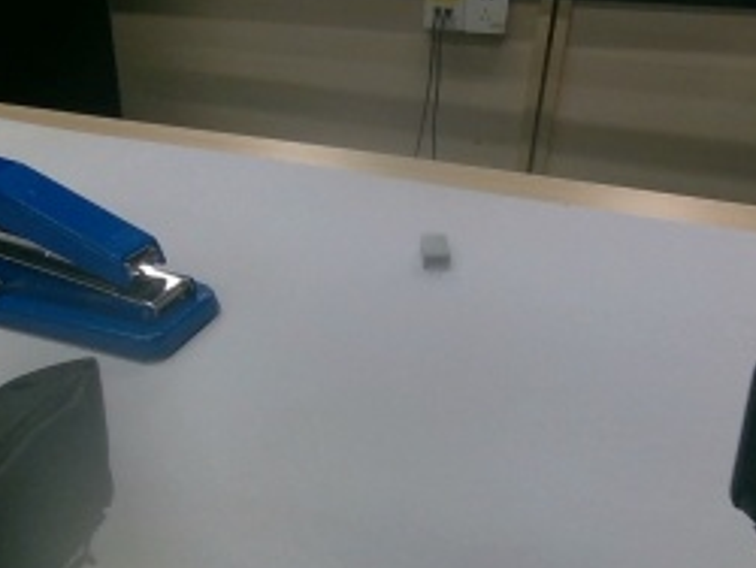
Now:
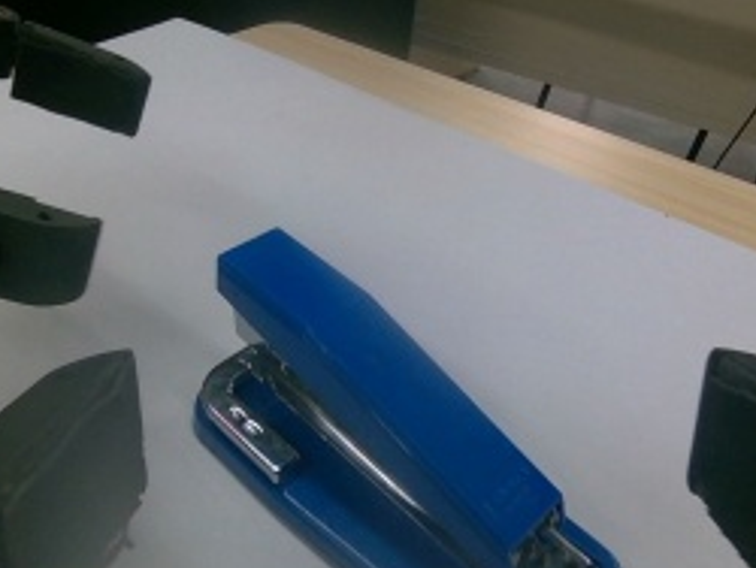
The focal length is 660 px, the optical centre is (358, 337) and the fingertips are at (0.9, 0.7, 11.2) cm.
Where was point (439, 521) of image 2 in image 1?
[85, 269]
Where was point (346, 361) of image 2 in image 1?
[11, 192]
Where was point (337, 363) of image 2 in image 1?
[3, 193]
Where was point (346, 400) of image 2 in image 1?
[11, 214]
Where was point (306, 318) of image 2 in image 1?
out of view
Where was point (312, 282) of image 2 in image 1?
out of view
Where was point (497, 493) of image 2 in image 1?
[110, 238]
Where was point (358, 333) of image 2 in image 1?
[18, 180]
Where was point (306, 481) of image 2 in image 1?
[13, 296]
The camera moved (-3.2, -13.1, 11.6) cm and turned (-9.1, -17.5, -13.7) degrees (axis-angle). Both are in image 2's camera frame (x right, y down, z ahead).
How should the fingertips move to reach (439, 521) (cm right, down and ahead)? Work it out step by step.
In image 1: (85, 269)
Lens distortion: small
Without the rotation = (85, 269) rotated by (9.1, 17.5, 13.7) degrees = (329, 131)
Shift in y = 131 - 521 = -390 px
Pixels from centre = 131 - 337 = -206 px
Depth = (focal length * move down - pixels from centre * move ahead) / shift = (660 * (-13.1) - (-206) * 11.6) / (-390) = (-8646 - (-2389.6)) / (-390) = -6256.4 / (-390) = 16.0 cm
Right of the camera = (x - centre x) * depth / focal length = (439 - 358) * 16.0 / 660 = 2.0 cm
Down from the camera = (y - centre y) * depth / focal length = (521 - 337) * 16.0 / 660 = 4.5 cm
Offset = (right, down, depth) - fingertips = (2.0, 4.5, 16.0) - (0.9, 0.7, 11.2) = (1.1, 3.8, 4.8) cm
Is that point where the fingertips would close? no
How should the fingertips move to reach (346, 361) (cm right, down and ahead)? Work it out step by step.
In image 1: (11, 192)
Lens distortion: small
Without the rotation = (11, 192) rotated by (9.1, 17.5, 13.7) degrees = (279, 44)
Shift in y = 44 - 361 = -317 px
Pixels from centre = 44 - 337 = -293 px
Depth = (focal length * move down - pixels from centre * move ahead) / shift = (660 * (-13.1) - (-293) * 11.6) / (-317) = (-8646 - (-3398.8)) / (-317) = -5247.2 / (-317) = 16.6 cm
Right of the camera = (x - centre x) * depth / focal length = (346 - 358) * 16.6 / 660 = -0.3 cm
Down from the camera = (y - centre y) * depth / focal length = (361 - 337) * 16.6 / 660 = 0.6 cm
Offset = (right, down, depth) - fingertips = (-0.3, 0.6, 16.6) - (0.9, 0.7, 11.2) = (-1.2, -0.1, 5.4) cm
Is that point where the fingertips would close? no
